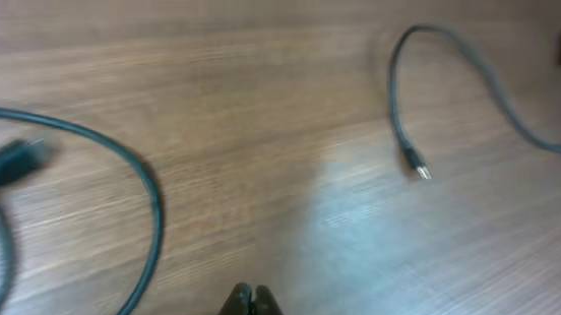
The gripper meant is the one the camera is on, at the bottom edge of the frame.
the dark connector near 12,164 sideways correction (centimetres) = left: 14.3
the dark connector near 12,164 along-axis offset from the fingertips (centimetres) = 10.7
